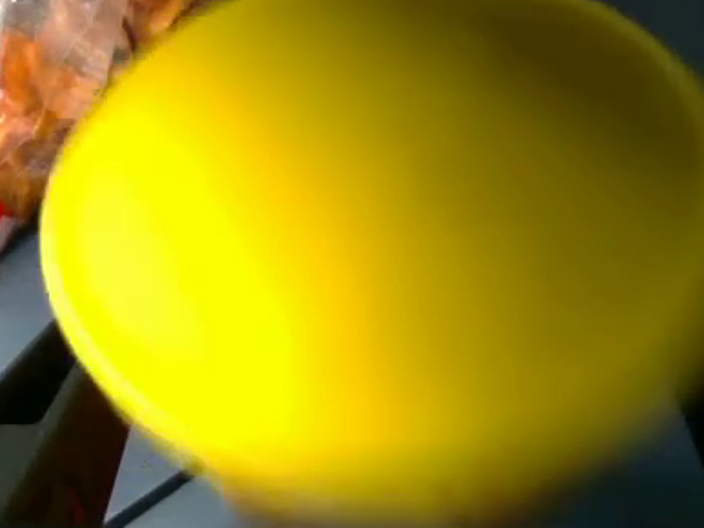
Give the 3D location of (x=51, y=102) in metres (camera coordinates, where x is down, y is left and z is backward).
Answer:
(-0.079, 0.148, -0.296)

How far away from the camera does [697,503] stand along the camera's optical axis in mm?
220

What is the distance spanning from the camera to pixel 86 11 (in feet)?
0.902

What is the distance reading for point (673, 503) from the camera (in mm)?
222

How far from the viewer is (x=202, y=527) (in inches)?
9.38

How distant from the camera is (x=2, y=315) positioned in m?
0.308

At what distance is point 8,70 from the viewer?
0.275 m

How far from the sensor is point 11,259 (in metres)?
0.331

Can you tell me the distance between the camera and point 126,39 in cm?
28.8

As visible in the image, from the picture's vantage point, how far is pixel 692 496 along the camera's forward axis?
0.728 ft
